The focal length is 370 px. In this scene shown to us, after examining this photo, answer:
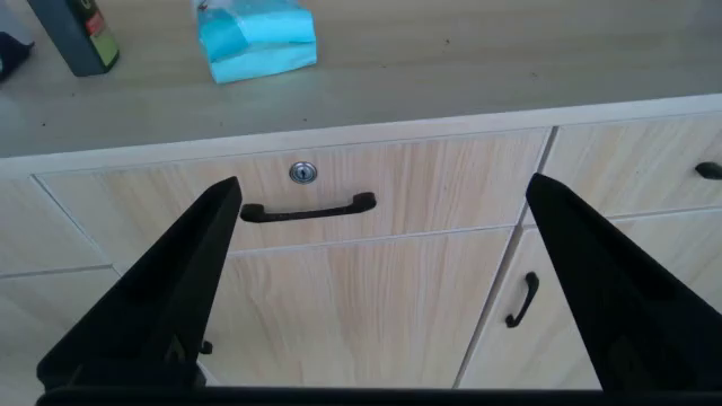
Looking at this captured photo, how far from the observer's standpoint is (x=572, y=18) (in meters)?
0.441

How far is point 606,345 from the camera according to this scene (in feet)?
0.277

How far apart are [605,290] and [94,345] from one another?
10.6 cm

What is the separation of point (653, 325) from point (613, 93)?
1.131 feet

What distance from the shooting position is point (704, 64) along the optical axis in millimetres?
364

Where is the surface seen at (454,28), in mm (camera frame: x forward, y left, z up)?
(427, -110, 203)

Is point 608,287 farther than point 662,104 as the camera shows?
No

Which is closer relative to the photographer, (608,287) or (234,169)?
(608,287)

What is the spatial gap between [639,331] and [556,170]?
0.335m

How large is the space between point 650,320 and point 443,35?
40.8 cm

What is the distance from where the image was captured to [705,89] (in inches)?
13.27

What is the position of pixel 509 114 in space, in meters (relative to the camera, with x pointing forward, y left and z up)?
(0.327, -0.134, 0.079)

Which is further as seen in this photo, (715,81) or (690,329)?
(715,81)

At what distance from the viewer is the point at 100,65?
1.238 feet

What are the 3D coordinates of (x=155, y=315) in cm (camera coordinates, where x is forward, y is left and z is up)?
(7.2, 4.0, -2.2)

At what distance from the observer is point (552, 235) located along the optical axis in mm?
109

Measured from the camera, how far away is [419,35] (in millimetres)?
419

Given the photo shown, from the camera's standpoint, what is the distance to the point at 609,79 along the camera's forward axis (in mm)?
352

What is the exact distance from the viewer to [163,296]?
0.077m

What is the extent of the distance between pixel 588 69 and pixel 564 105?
7.4cm

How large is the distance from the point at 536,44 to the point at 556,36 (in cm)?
3.5
